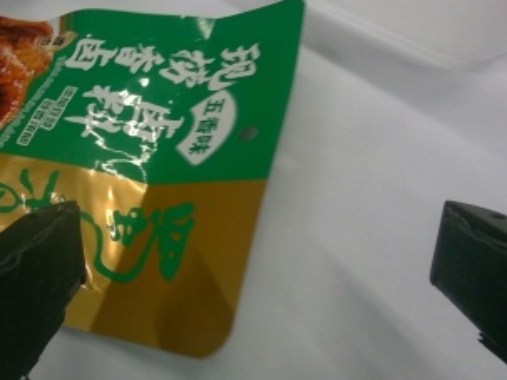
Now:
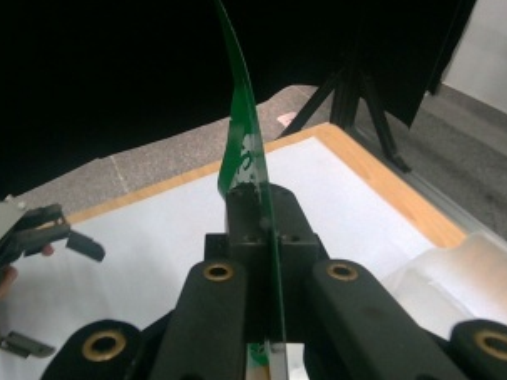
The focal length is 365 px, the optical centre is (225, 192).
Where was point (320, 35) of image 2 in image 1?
out of view
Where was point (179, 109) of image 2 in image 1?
out of view
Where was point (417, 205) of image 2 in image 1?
out of view
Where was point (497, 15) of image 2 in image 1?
out of view
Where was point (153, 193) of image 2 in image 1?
out of view
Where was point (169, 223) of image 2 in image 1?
out of view
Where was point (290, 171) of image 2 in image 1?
out of view
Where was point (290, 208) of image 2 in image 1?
on the gripper
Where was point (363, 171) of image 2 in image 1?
out of view
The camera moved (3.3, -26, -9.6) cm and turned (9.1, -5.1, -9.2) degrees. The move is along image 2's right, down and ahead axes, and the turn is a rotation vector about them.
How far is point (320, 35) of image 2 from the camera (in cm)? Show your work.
In image 1: out of view, so can't triangulate
Estimated depth ~ 142.9 cm
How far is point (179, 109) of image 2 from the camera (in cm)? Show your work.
In image 1: out of view, so can't triangulate
Estimated depth ~ 135.6 cm
